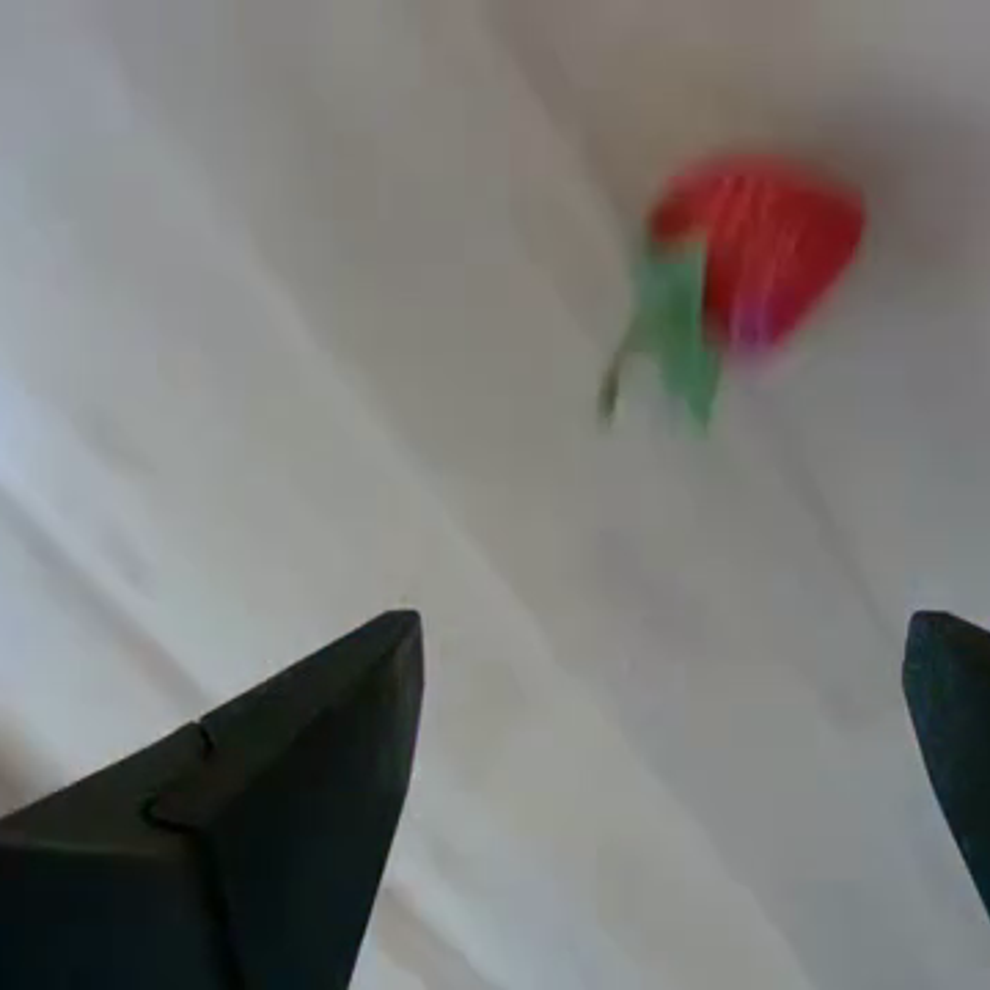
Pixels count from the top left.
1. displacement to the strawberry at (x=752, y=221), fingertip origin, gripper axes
You'd move 1.2 cm right, 4.9 cm up and 4.7 cm forward.
